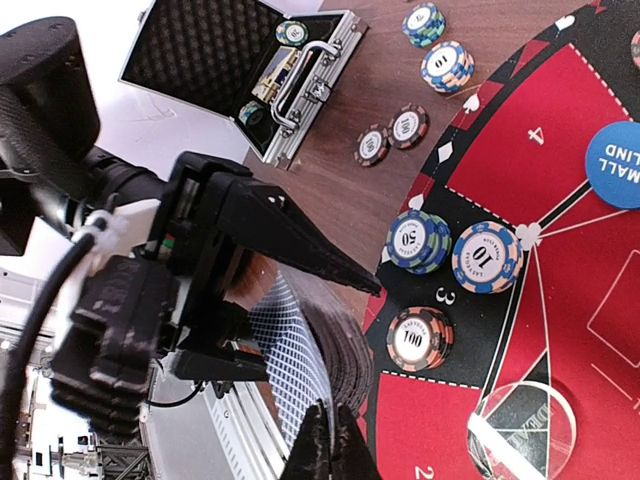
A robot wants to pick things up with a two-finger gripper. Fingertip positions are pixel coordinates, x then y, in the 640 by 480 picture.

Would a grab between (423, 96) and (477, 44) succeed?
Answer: Yes

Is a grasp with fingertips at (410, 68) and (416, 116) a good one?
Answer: No

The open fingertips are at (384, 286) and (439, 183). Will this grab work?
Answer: Yes

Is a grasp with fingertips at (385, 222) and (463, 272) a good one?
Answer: No

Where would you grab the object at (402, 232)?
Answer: [[404, 286], [437, 199]]

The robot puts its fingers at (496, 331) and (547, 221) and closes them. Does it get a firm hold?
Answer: No

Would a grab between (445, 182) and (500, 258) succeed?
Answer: No

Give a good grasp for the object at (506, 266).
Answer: [[468, 308], [511, 211]]

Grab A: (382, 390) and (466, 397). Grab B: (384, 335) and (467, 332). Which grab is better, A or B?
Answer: B

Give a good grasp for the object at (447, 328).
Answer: [[419, 386], [424, 291]]

